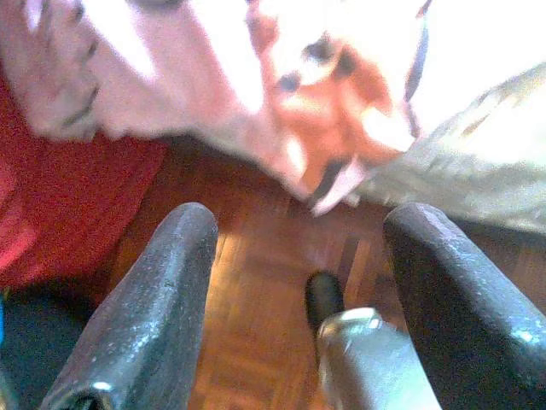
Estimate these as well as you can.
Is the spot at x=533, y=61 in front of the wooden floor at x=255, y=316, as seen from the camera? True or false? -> true
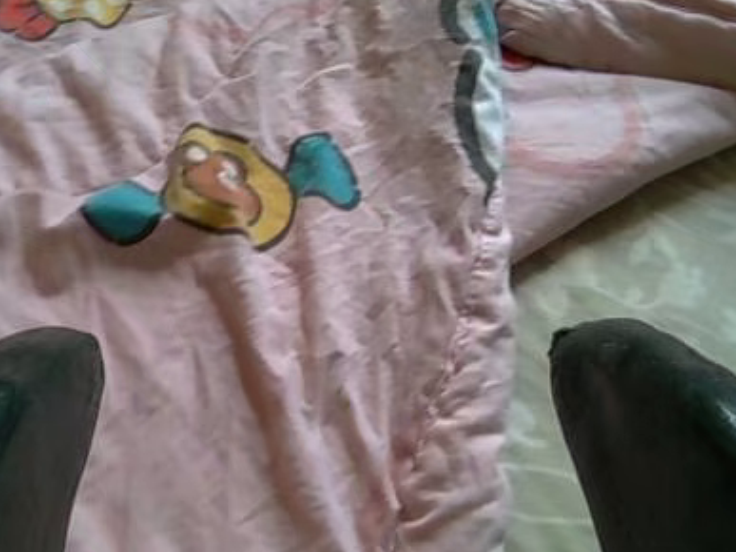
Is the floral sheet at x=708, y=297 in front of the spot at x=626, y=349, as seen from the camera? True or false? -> false
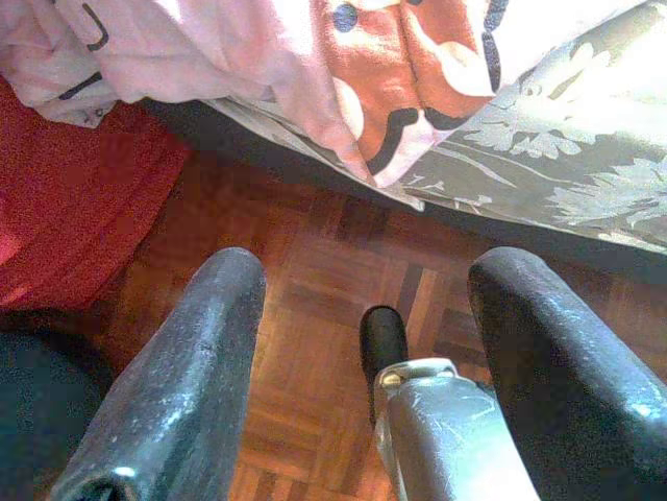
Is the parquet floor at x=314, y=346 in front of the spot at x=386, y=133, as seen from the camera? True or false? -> false
